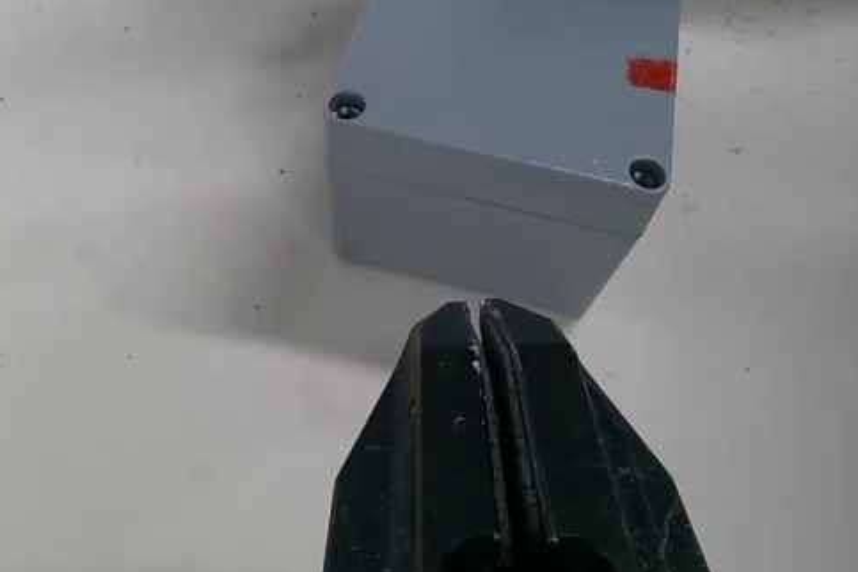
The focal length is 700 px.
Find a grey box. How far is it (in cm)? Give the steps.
Position in the image: (501, 103)
Edge pixels: (341, 72), (671, 145)
Apparent size = √((671 − 341)² + (145 − 72)²) = 338 px
True size ≈ 6.9 cm
Depth = focal length × true size ÷ apparent size = 700 × 6.9 ÷ 338 = 14.3 cm
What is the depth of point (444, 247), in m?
0.168
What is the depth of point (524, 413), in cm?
6.9
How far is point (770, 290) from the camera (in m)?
0.188
